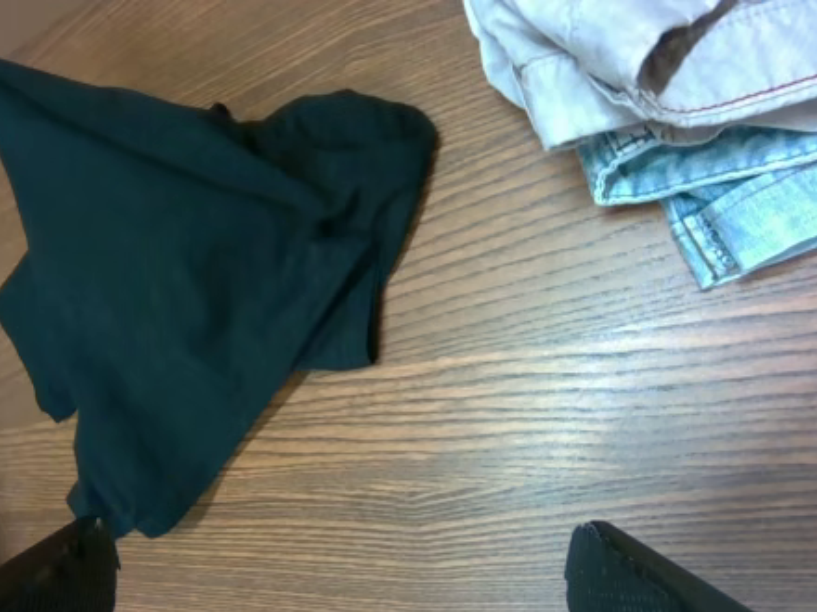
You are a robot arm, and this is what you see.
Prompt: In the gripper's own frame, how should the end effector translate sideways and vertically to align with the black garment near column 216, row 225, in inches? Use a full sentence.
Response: Move the gripper 3.3 in to the left and 1.2 in down.

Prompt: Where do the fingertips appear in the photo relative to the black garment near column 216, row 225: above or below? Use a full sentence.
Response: The fingertips appear below the black garment near column 216, row 225 in the photo.

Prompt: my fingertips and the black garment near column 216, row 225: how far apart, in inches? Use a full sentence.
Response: Right now, the black garment near column 216, row 225 is 12.9 in from the gripper tips.

